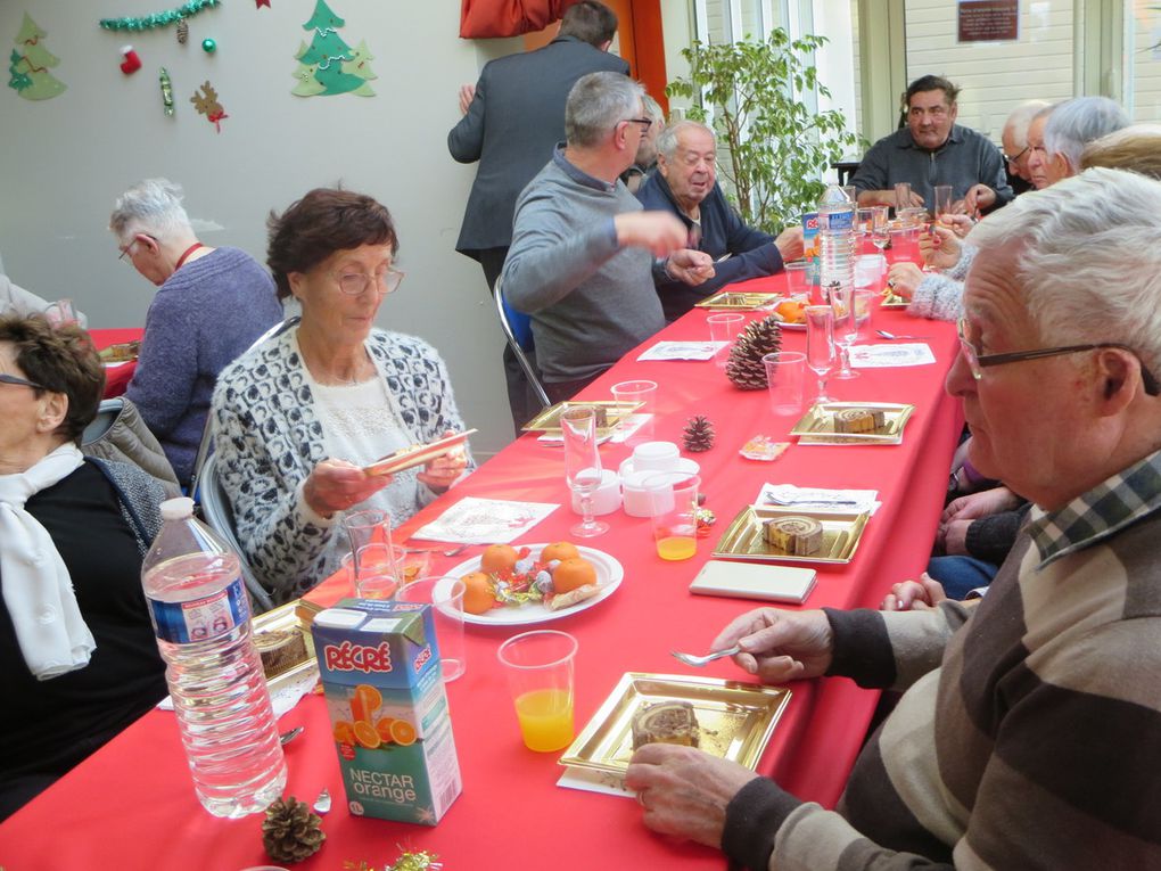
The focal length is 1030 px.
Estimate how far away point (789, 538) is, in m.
1.67
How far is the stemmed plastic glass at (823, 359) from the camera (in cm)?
244.7
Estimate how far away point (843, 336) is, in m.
2.88
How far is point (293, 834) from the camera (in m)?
1.07
